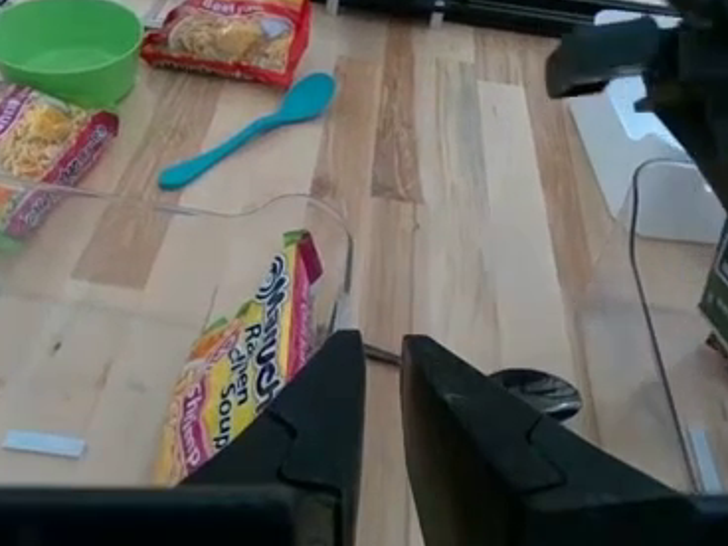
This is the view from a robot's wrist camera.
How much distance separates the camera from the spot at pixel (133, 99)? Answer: About 50.5 cm
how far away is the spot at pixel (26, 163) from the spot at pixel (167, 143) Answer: About 11.2 cm
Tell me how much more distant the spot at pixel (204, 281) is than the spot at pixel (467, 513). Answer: About 32.2 cm
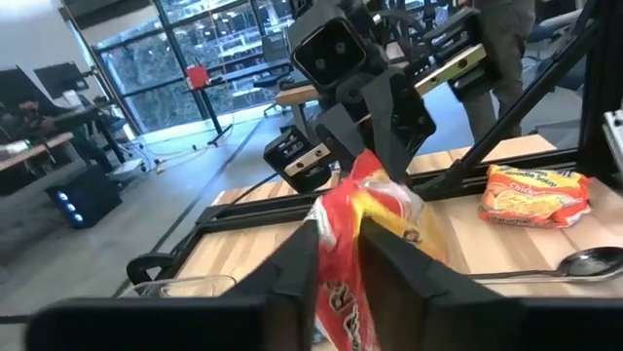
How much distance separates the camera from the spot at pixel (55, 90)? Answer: About 339.0 cm
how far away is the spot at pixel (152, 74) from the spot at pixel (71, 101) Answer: About 146.3 cm
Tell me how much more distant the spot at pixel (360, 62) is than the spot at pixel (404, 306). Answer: About 16.6 cm
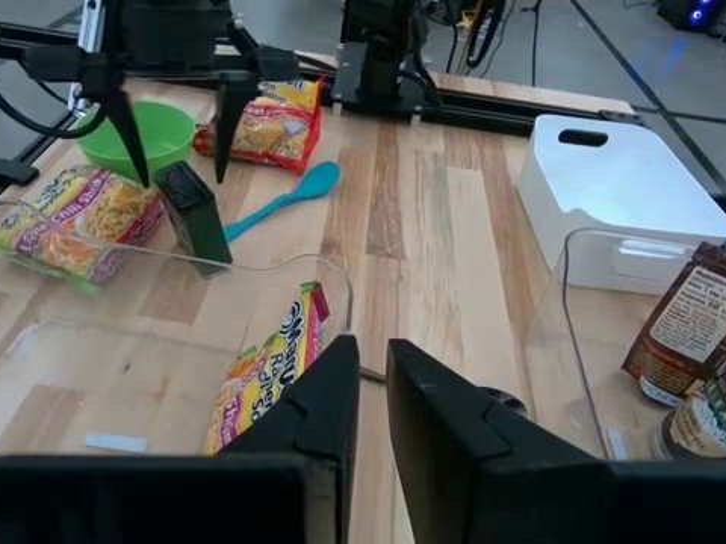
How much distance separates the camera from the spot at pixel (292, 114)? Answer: About 55.5 cm
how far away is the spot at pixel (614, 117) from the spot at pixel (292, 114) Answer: About 49.1 cm
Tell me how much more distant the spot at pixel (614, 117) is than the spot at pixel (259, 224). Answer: About 26.5 cm
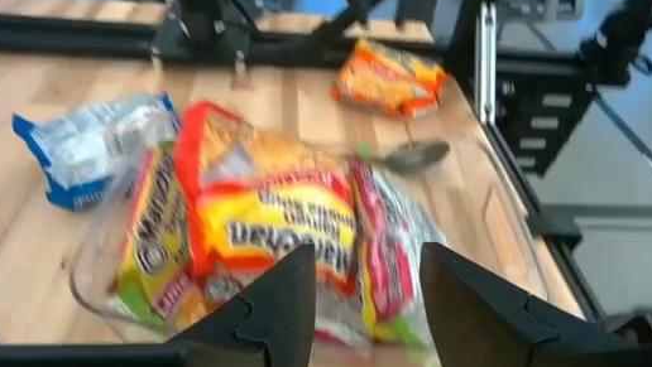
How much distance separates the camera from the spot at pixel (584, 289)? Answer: About 35.0 cm
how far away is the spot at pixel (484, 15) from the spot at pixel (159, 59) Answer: About 42.6 cm
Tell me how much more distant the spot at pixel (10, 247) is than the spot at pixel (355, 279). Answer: About 7.8 cm
